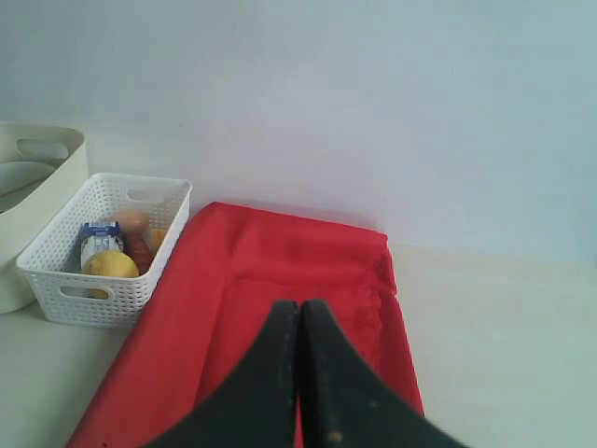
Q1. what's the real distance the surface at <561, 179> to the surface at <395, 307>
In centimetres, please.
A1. 29.1

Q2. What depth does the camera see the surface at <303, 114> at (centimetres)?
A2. 62.5

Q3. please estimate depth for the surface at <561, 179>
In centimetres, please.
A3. 63.4

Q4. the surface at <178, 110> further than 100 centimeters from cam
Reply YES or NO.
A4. NO

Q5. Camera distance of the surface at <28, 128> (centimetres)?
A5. 68.3

